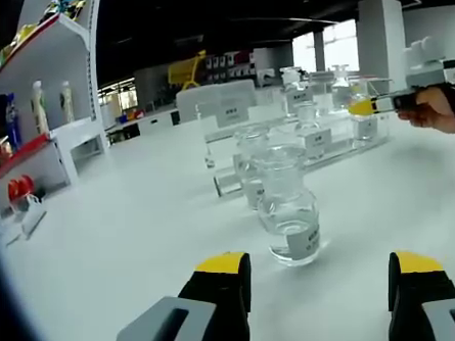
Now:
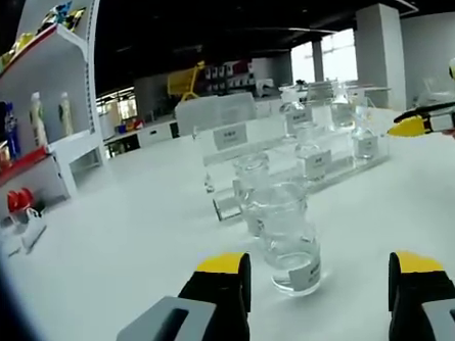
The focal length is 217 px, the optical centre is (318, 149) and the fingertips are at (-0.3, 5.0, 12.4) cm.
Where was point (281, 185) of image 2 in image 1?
[280, 148]
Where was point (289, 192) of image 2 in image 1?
[288, 152]
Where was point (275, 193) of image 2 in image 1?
[274, 153]
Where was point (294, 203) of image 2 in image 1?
[293, 161]
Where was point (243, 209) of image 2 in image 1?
[244, 184]
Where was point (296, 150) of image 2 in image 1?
[296, 129]
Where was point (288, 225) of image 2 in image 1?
[287, 185]
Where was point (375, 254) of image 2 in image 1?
[374, 228]
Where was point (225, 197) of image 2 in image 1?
[226, 175]
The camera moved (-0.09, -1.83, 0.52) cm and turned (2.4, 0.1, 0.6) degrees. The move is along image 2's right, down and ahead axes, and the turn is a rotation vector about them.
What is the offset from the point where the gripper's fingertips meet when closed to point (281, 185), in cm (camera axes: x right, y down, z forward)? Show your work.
In image 1: (280, 148)
Lens distortion: small
Corrected for the turn = (280, 148) rotated by (-2.4, -0.1, -0.6) degrees = (280, 157)
Disparity in y = 157 - 185 = -28 px
Pixels from centre = 157 - 149 = 8 px
Depth = (focal length * move down - pixels from centre * move ahead) / disparity = (217 * (-1.83) - 8 * 0.52) / (-28) = (-397.11 - 4.16) / (-28) = -401.27 / (-28) = 14.3 cm
Right of the camera = (x - centre x) * depth / focal length = (281 - 318) * 14.3 / 217 = -2.4 cm
Down from the camera = (y - centre y) * depth / focal length = (185 - 149) * 14.3 / 217 = 2.4 cm
Offset = (right, down, depth) - fingertips = (-2.4, 2.4, 14.3) - (-0.3, 5.0, 12.4) = (-2.1, -2.6, 1.9) cm
If I closed now, would that point be between the fingertips? no
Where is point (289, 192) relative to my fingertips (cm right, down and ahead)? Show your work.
In image 1: (288, 152)
Lens distortion: small
Corrected for the turn = (288, 152) rotated by (-2.4, -0.1, -0.6) degrees = (288, 161)
Disparity in y = 161 - 192 = -31 px
Pixels from centre = 161 - 149 = 12 px
Depth = (focal length * move down - pixels from centre * move ahead) / disparity = (217 * (-1.83) - 12 * 0.52) / (-31) = (-397.11 - 6.24) / (-31) = -403.35 / (-31) = 13.0 cm
Right of the camera = (x - centre x) * depth / focal length = (289 - 318) * 13.0 / 217 = -1.7 cm
Down from the camera = (y - centre y) * depth / focal length = (192 - 149) * 13.0 / 217 = 2.6 cm
Offset = (right, down, depth) - fingertips = (-1.7, 2.6, 13.0) - (-0.3, 5.0, 12.4) = (-1.4, -2.4, 0.6) cm
If I closed now, would that point be between the fingertips? no
